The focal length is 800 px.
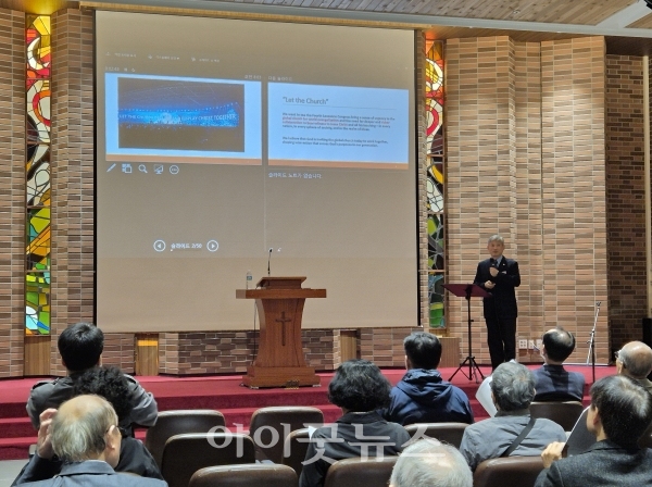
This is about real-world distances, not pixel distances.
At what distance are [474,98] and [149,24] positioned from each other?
3.84m

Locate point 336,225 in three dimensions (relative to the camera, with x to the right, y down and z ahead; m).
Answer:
(0.11, -0.19, 8.44)

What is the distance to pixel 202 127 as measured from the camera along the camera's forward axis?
315 inches

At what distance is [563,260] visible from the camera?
950 cm

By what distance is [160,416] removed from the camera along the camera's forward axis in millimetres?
3748

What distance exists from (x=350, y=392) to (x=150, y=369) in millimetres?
5688

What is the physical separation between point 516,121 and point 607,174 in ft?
4.69

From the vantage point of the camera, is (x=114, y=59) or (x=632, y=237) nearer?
(x=114, y=59)

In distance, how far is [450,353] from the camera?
924cm

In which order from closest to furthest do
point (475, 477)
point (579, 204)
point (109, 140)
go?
point (475, 477) → point (109, 140) → point (579, 204)

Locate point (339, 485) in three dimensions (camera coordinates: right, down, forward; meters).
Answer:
(0.05, 0.81, 2.68)

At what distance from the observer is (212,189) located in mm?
8117

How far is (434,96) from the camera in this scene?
9562 millimetres

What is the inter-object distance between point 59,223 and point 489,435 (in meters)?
6.31

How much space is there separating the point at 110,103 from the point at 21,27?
158 cm

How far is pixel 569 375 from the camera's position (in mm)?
4586

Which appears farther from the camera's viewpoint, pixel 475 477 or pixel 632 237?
pixel 632 237

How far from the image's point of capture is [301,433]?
338 cm

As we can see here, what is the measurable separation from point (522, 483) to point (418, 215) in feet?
20.3

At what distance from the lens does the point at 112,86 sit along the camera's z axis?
7.79m

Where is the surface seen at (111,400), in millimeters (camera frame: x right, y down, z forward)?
(-779, 570, 2912)

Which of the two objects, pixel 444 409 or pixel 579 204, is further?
pixel 579 204

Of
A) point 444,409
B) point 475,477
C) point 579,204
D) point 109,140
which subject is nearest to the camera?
point 475,477
